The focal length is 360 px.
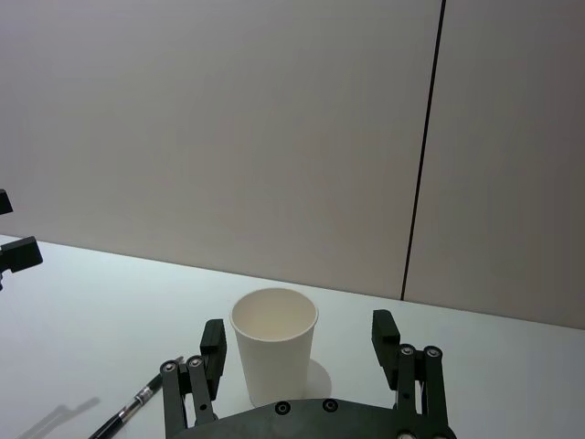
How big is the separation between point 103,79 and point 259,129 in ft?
0.876

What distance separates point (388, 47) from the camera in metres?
0.427

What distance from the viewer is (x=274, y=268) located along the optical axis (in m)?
0.619

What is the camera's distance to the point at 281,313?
40.2cm

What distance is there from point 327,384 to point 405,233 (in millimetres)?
234

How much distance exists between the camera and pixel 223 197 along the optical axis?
590 millimetres

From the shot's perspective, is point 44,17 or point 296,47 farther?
point 44,17

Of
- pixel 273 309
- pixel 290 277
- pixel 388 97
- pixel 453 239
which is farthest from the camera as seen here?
pixel 290 277

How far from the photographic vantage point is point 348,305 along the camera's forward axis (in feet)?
1.839

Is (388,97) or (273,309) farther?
(388,97)

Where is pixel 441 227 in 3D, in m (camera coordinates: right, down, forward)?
(0.211, 0.010, 0.502)

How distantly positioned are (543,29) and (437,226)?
0.829ft

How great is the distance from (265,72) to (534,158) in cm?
35.4

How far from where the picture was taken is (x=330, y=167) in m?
0.514

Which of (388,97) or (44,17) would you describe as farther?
(44,17)

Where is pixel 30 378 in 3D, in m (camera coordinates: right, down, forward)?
(-0.328, 0.199, 0.449)

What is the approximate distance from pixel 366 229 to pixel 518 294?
0.771ft

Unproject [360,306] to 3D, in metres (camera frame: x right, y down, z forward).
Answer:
(0.107, 0.135, 0.558)

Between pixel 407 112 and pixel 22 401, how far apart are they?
1.903 feet

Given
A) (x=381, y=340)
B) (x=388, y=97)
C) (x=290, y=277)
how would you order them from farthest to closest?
(x=290, y=277) → (x=388, y=97) → (x=381, y=340)

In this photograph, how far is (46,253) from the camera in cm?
70.0

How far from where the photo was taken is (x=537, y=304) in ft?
1.667

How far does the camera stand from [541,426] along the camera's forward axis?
0.383 metres
